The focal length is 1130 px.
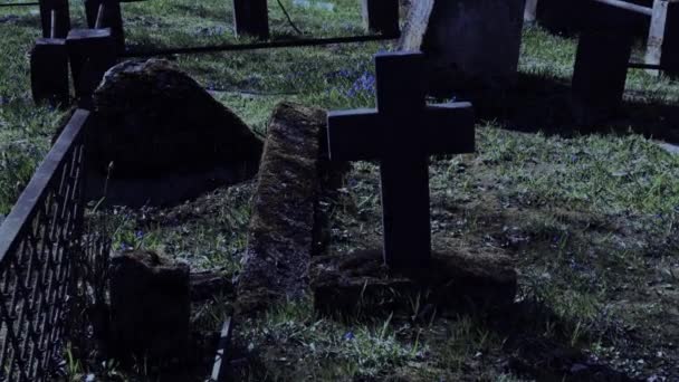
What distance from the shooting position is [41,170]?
345 cm

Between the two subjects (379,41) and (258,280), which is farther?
(379,41)

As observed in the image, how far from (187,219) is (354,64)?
16.0 ft

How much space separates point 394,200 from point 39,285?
1.76 m

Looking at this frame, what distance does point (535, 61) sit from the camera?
34.7ft

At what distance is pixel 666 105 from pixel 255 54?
14.3 ft

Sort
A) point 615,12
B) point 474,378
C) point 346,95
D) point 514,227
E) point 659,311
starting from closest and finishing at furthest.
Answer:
point 474,378
point 659,311
point 514,227
point 346,95
point 615,12

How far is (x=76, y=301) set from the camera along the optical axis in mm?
3971

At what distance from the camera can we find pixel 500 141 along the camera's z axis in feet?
24.2

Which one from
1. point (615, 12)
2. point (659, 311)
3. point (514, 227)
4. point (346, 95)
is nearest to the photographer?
point (659, 311)

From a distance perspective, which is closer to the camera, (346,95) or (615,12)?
(346,95)

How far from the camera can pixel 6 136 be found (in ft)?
24.5

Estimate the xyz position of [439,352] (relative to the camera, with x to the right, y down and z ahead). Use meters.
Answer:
(0.37, 0.59, 4.16)

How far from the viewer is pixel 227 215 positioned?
5805mm

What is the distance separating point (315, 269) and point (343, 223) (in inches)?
45.9

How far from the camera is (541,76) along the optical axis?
9.31m

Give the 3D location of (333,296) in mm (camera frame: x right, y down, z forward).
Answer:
(-24, 419, 4484)

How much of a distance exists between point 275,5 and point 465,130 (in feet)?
39.3

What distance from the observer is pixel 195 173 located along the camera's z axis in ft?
21.6

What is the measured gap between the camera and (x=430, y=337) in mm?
4289

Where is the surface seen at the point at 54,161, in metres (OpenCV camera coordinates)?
(-0.89, -0.09, 3.53)

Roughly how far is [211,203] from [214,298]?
56.2 inches

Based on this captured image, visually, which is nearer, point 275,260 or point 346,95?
point 275,260
